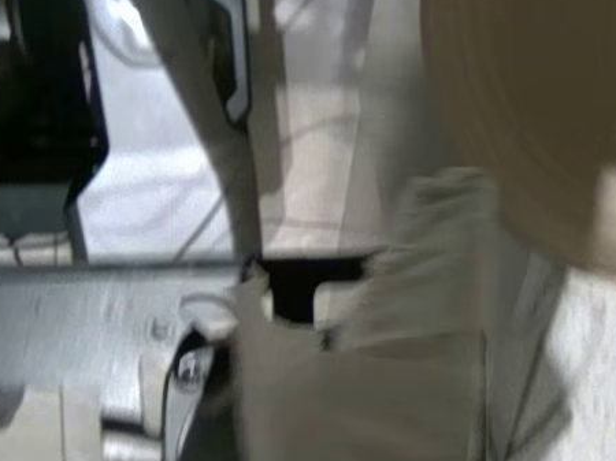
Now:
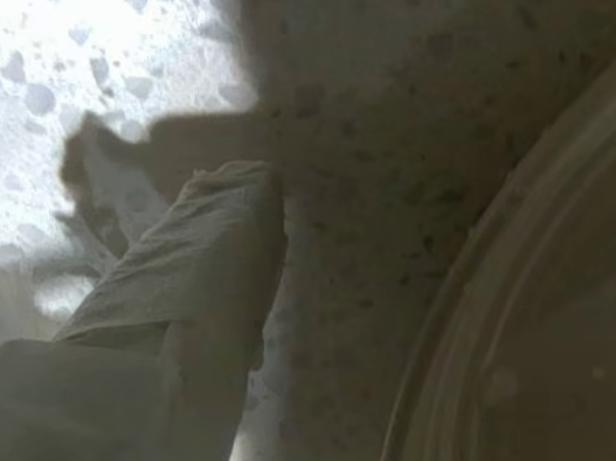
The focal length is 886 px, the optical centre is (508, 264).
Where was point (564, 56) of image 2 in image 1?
out of view
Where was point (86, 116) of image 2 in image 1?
out of view
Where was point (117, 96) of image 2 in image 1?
out of view
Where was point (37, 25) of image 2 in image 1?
out of view
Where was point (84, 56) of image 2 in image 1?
out of view
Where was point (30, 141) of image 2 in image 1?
out of view
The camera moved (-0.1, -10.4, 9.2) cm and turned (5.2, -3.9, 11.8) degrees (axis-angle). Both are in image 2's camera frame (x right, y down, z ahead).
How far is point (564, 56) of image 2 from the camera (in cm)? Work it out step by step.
Same point in image 1: out of view, so can't triangulate
Depth by eye ≈ 13.5 cm
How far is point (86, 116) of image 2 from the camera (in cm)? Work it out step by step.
Same point in image 1: out of view, so can't triangulate
Depth by eye ≈ 12.2 cm
